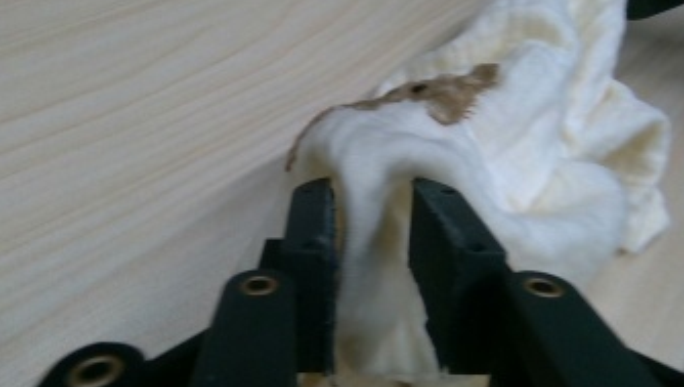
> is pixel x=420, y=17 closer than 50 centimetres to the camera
Yes
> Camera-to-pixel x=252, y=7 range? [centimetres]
22.6 centimetres
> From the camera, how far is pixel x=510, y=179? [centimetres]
13.6 centimetres
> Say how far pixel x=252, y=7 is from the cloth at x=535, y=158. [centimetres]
16.1 centimetres
